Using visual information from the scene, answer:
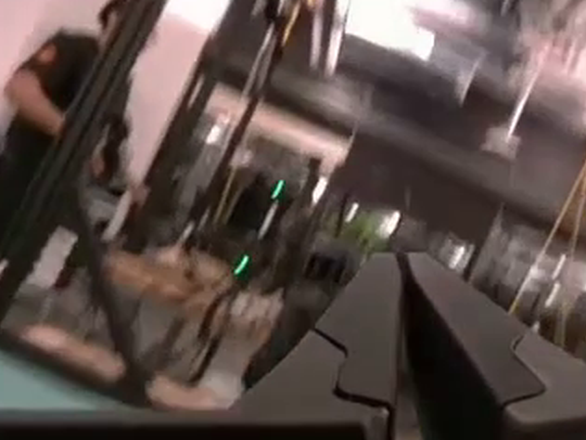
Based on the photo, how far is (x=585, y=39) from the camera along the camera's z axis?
9.059 ft

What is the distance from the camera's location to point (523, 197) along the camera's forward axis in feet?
10.920

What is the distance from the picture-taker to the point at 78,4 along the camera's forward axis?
3551 mm

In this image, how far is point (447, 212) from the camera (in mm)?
3358

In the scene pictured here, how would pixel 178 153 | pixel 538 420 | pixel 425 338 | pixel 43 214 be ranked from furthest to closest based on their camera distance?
1. pixel 178 153
2. pixel 43 214
3. pixel 425 338
4. pixel 538 420

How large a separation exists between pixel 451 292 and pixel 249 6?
344.3 centimetres

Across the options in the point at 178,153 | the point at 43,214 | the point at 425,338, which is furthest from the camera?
the point at 178,153

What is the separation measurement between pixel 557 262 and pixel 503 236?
33.5cm

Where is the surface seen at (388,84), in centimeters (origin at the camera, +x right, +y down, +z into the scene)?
(54.8, -77.3, 337.7)

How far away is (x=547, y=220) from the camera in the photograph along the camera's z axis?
10.833 ft

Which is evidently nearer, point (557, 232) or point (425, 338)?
point (425, 338)

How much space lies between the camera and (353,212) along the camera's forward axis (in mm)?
3344

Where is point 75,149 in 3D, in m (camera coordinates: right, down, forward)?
(-0.270, -0.089, 0.781)

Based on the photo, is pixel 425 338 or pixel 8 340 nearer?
pixel 425 338

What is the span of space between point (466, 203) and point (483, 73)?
29.26 inches

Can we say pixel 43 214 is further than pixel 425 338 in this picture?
Yes

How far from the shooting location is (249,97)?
10.957 ft

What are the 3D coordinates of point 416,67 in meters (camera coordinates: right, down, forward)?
(0.710, -0.873, 3.374)

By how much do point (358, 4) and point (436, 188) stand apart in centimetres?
109.7

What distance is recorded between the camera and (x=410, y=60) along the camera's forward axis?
337.2 centimetres

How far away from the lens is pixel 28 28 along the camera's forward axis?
3531mm

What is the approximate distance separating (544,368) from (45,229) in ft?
2.630

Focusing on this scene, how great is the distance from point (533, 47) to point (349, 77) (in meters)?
1.006
